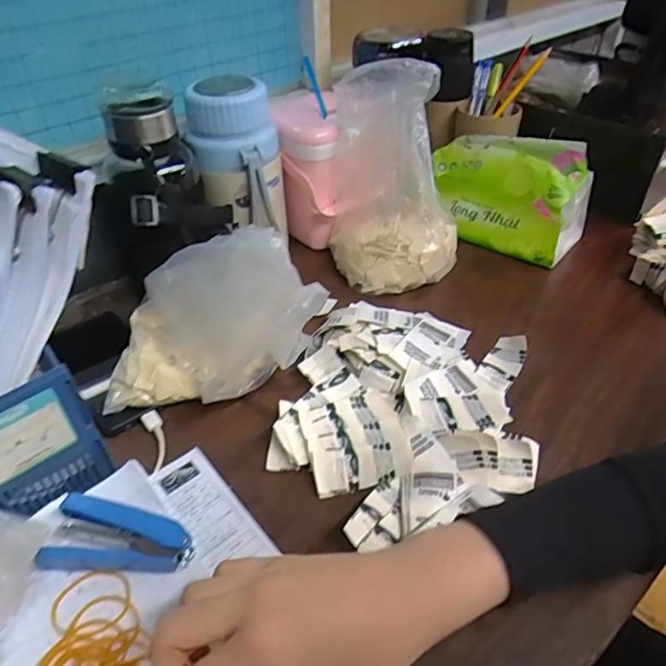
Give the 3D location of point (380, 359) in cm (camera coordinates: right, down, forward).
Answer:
(4.3, 2.4, 47.9)

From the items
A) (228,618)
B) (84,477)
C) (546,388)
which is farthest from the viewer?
(546,388)

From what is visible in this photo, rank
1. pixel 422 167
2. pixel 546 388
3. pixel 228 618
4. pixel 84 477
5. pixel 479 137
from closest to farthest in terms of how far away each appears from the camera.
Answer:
pixel 228 618 < pixel 84 477 < pixel 546 388 < pixel 422 167 < pixel 479 137

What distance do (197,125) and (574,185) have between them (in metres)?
0.41

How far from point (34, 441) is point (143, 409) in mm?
118

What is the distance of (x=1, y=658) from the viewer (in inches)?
11.55

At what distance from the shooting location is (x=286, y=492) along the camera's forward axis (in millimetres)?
407

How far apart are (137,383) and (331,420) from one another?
0.557 feet

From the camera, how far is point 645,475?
30.5cm

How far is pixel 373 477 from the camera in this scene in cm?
40.4

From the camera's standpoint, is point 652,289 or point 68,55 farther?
point 652,289

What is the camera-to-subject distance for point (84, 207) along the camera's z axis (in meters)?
0.33

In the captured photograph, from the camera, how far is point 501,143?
0.62 meters

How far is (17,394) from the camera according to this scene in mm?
324

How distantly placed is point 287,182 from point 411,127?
0.15 metres

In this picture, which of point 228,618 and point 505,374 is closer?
point 228,618

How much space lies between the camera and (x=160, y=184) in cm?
48.0

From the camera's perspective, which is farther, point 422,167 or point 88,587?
point 422,167

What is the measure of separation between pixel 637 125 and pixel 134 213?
2.097ft

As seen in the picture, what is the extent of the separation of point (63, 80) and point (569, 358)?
0.55m

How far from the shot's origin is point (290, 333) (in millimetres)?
425

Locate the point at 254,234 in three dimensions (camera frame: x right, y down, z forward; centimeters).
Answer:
(-6.3, -7.9, 42.5)

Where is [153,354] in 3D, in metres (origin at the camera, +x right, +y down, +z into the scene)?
(-0.157, 0.019, 0.463)
